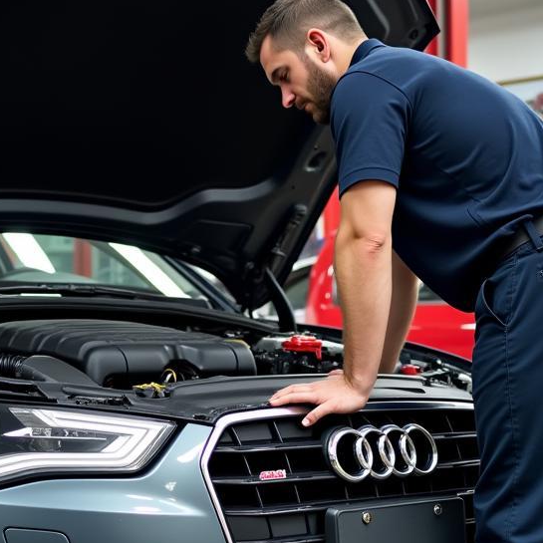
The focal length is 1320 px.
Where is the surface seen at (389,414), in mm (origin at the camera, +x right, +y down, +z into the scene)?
(229, 279, 2558)

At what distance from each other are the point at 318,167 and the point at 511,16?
44.6 ft

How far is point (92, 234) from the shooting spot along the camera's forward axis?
3559 millimetres

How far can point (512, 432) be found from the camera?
7.94 feet

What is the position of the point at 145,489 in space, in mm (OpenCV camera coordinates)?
(-209, 363, 2184)

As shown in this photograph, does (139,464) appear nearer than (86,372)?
Yes

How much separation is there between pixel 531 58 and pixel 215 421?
1453 centimetres

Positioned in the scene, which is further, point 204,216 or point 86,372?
point 204,216

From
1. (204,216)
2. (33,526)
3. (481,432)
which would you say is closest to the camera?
(33,526)

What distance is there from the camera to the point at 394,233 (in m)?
2.68

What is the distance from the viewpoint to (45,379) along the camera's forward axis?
265 cm

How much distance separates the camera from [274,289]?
3.80 m

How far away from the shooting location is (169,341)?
2956 mm

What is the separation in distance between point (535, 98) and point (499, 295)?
1389 cm

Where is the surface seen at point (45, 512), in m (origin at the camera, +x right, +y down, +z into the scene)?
(-0.36, 0.39, 2.12)

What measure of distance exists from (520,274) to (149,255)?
6.01 ft

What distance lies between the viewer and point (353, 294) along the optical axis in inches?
98.2

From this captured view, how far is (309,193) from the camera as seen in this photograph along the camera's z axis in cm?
364

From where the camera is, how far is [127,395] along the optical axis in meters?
2.44

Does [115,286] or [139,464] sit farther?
[115,286]

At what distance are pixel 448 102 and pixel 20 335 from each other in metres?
1.09

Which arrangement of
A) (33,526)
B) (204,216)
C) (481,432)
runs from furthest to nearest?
(204,216) → (481,432) → (33,526)

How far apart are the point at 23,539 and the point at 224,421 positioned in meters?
0.42
